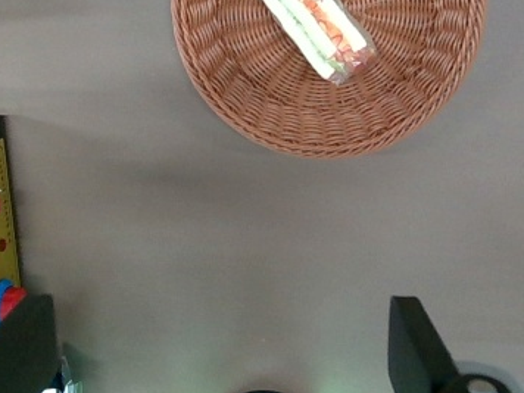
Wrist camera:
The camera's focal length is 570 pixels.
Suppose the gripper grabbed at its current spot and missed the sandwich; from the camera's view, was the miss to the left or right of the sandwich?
Left.
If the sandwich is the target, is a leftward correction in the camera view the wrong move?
Yes.
